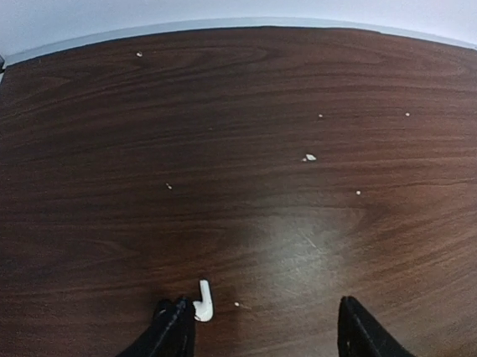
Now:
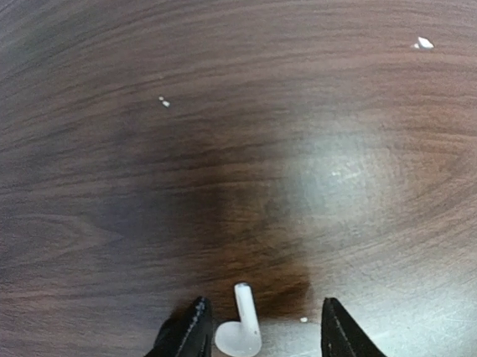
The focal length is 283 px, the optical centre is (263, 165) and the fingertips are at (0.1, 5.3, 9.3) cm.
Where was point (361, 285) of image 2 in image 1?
[270, 286]
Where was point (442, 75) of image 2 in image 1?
[320, 174]
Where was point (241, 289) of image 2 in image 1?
[203, 283]
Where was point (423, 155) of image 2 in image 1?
[308, 219]
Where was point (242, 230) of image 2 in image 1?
[205, 252]
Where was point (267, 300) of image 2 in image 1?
[216, 291]
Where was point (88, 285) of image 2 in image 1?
[113, 282]
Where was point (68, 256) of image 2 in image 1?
[102, 264]
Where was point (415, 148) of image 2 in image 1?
[303, 215]
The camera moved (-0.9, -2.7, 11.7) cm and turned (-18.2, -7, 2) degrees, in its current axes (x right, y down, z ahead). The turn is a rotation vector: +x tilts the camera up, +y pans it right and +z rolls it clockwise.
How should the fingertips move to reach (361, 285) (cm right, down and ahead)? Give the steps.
In image 1: (270, 286)
Lens distortion: noticeable, but triangulation still works here
With the camera's turn undone = (270, 286) rotated by (18.2, 7, -2) degrees = (306, 189)
Shift in y = 189 - 285 = -96 px
Pixels from centre = 189 - 165 = 24 px
Depth = (focal length × move down - pixels from centre × move ahead) / shift = (283 × (-2.7) - 24 × 11.7) / (-96) = (-764.1 - 280.8) / (-96) = -1044.9 / (-96) = 10.9 cm
Right of the camera ≈ 4.2 cm
Down from the camera ≈ 5.1 cm
Offset = (right, down, depth) - fingertips = (4.2, 5.1, 10.9) - (0.1, 5.3, 9.3) = (4.1, -0.2, 1.6) cm
Between the fingers? maybe
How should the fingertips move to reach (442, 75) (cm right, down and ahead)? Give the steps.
In image 1: (320, 174)
Lens distortion: too large to triangulate
Depth ≈ 11.6 cm
Right of the camera ≈ 8.8 cm
Down from the camera ≈ -4.5 cm
Offset = (right, down, depth) - fingertips = (8.8, -4.5, 11.6) - (0.1, 5.3, 9.3) = (8.7, -9.8, 2.3) cm
Between the fingers? no
